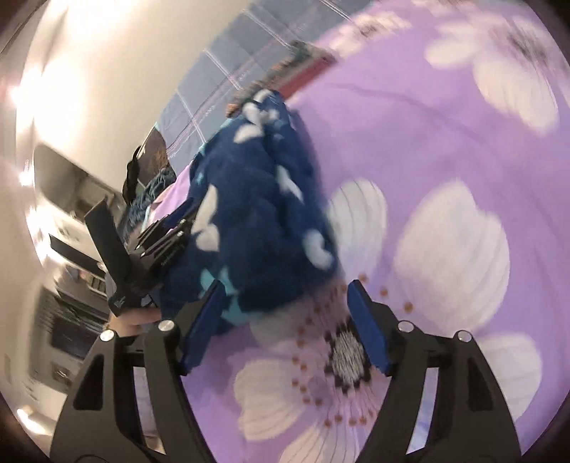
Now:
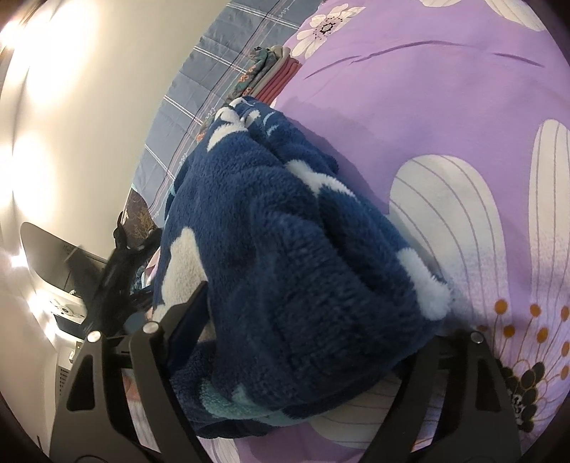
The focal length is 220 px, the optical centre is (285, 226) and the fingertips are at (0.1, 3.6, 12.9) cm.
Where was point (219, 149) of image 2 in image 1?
[241, 144]
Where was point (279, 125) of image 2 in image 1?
[284, 138]
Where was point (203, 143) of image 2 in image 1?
[231, 129]
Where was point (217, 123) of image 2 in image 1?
[244, 119]
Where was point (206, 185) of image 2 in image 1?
[229, 163]
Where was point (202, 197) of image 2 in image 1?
[226, 172]
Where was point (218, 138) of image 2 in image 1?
[242, 134]
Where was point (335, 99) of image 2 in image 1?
[333, 117]
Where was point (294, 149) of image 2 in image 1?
[285, 159]
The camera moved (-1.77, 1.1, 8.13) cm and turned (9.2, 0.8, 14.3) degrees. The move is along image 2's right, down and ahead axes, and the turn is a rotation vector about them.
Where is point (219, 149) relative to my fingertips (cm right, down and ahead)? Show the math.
Match in image 1: (241, 144)
Lens distortion: small
Without the rotation = (241, 144) rotated by (-9.2, -0.8, -14.3) degrees = (226, 195)
Disparity in y = 195 - 149 = 46 px
Pixels from centre = 195 - 226 = -31 px
Depth = (focal length * move down - pixels from centre * move ahead) / disparity = (220 * 1.1 - (-31) * 8.13) / 46 = (242 - (-252.03)) / 46 = 494.03 / 46 = 10.7 cm
Right of the camera: about -3.5 cm
Down from the camera: about -4.0 cm
From the fingertips = (right, down, depth) - fingertips = (-3.5, -4.0, 10.7) - (0.1, 3.6, 12.9) = (-3.6, -7.6, -2.2) cm
Between the fingers? no
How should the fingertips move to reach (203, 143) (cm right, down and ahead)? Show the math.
Match in image 1: (231, 129)
Lens distortion: large, but it has little effect on this depth
Without the rotation = (231, 129) rotated by (-9.2, -0.8, -14.3) degrees = (213, 184)
Disparity in y = 184 - 143 = 41 px
Pixels from centre = 184 - 226 = -42 px
Depth = (focal length * move down - pixels from centre * move ahead) / disparity = (220 * 1.1 - (-42) * 8.13) / 41 = (242 - (-341.46)) / 41 = 583.46 / 41 = 14.2 cm
Right of the camera: about -5.9 cm
Down from the camera: about -5.9 cm
From the fingertips = (right, down, depth) - fingertips = (-5.9, -5.9, 14.2) - (0.1, 3.6, 12.9) = (-6.0, -9.5, 1.3) cm
Between the fingers? no
